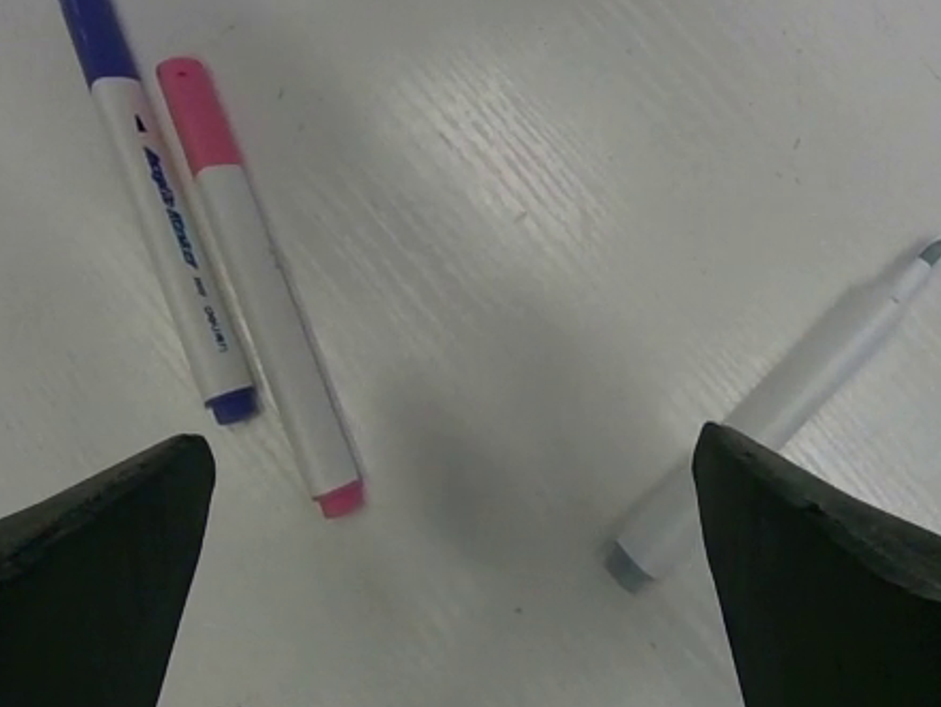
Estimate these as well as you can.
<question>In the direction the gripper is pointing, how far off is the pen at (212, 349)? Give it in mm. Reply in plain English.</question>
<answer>52 mm or so.</answer>
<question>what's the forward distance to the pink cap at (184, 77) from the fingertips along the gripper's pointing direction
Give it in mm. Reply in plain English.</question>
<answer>106 mm from the fingertips.</answer>
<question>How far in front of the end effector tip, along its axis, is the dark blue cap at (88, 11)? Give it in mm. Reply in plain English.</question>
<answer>It's 121 mm.</answer>
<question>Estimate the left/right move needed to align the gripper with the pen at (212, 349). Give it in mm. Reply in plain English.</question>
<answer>Maybe 61 mm left.</answer>
